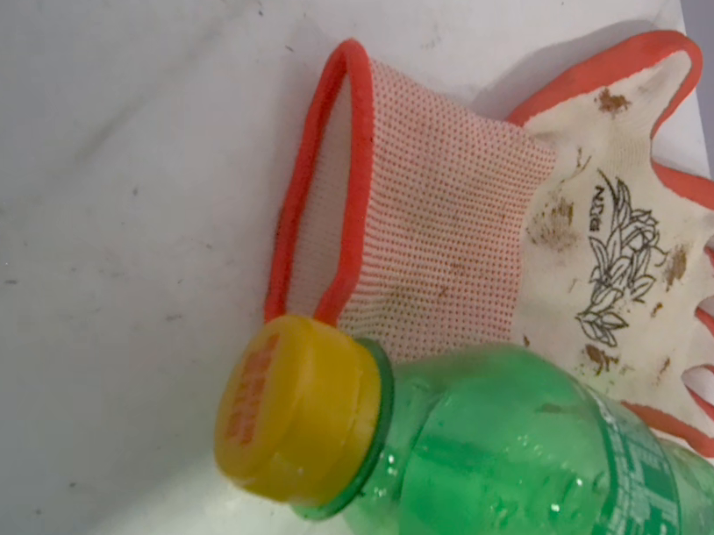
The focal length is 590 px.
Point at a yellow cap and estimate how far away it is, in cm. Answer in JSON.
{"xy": [300, 402], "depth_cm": 9.7}
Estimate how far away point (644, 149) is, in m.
0.184
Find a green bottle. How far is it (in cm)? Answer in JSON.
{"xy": [552, 533], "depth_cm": 11.1}
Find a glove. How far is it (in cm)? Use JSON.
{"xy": [464, 231], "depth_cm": 15.2}
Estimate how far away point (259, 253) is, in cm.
13.5
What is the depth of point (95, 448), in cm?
11.6
